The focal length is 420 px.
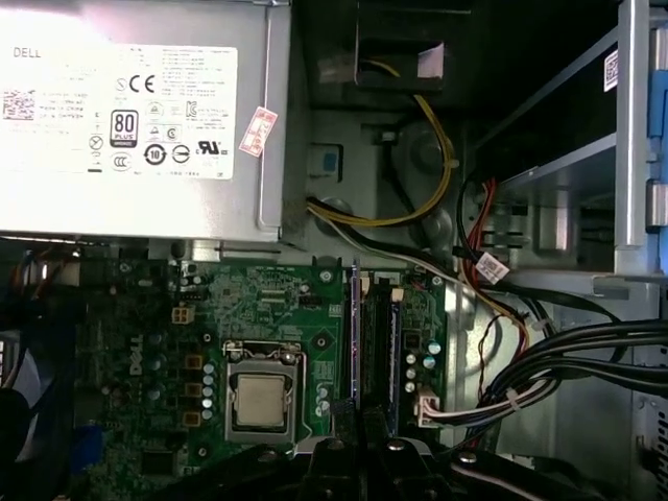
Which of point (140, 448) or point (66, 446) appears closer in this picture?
point (66, 446)

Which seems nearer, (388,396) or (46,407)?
(46,407)

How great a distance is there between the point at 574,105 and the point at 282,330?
199 mm

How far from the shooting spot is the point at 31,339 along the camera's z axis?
19.5cm

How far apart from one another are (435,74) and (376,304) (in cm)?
15.6

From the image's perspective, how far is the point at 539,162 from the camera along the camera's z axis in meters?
0.19

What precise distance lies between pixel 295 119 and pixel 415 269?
0.14 metres

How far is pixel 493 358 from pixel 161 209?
9.56 inches

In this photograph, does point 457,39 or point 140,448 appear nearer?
point 457,39

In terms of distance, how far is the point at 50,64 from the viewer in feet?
0.43

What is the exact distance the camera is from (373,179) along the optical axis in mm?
283

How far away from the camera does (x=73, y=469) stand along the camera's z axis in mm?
241

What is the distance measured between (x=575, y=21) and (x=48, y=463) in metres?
0.30

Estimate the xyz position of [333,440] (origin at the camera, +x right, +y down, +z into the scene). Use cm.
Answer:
(0.0, 5.3, 11.9)

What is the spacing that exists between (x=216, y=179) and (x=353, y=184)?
162 mm

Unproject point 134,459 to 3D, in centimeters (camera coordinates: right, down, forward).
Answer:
(-12.9, 13.4, 26.7)

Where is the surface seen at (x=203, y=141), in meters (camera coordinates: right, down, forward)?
(-0.041, -0.036, 0.130)

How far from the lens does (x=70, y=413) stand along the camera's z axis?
0.719ft

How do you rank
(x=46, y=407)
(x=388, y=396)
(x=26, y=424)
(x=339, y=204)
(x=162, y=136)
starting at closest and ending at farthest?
(x=162, y=136)
(x=26, y=424)
(x=46, y=407)
(x=388, y=396)
(x=339, y=204)

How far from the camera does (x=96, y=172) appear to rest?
130 millimetres

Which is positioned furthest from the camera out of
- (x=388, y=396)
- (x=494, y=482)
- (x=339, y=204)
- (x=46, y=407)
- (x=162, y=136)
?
(x=339, y=204)

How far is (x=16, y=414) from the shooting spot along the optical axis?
0.590 ft

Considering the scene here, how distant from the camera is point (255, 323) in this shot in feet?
0.89
